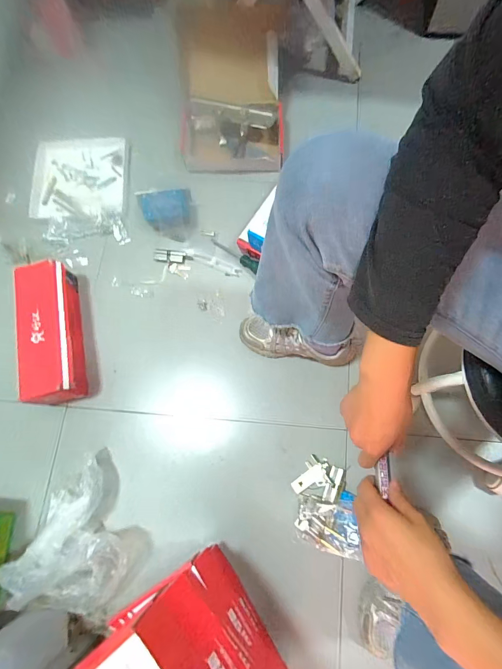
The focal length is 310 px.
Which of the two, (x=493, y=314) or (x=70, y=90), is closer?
(x=493, y=314)

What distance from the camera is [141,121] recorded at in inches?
44.39

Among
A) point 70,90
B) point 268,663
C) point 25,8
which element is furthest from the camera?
point 70,90

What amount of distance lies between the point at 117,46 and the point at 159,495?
3.713ft

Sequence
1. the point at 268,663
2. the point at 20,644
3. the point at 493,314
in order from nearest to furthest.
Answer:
the point at 493,314 < the point at 268,663 < the point at 20,644

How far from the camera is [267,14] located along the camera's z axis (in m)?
0.81

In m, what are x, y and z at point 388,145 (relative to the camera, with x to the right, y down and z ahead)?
(0.124, -0.164, 0.278)

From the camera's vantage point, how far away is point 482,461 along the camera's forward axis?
48.4cm

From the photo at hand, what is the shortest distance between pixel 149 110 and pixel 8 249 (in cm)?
63.2

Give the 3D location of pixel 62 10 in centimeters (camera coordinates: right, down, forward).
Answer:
(-42.0, -73.5, 83.4)

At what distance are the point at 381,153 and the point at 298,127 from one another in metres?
0.72

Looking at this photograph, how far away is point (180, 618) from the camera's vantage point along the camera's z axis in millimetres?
377

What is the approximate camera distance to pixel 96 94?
3.348 ft

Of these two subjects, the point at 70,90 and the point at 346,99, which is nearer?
the point at 346,99

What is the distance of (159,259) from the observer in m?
0.78

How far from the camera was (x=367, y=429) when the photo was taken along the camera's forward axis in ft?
1.01

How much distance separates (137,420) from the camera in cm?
68.8

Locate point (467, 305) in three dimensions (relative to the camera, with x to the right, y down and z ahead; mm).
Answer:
(257, -32, 347)

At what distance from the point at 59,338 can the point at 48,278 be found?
131mm

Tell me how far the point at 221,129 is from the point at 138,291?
458mm

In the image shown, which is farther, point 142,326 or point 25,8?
point 25,8

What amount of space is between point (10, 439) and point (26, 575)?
290 millimetres

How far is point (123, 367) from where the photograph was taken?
0.72 meters
